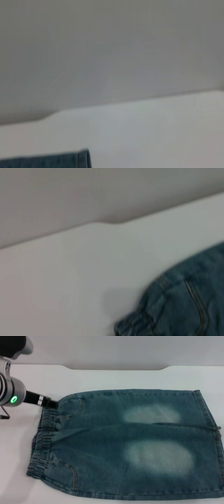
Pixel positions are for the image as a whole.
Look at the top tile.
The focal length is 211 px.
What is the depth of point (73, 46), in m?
0.398
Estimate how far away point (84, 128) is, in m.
0.456
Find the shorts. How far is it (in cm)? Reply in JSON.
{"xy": [70, 160], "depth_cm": 39.1}
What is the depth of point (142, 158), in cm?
38.4
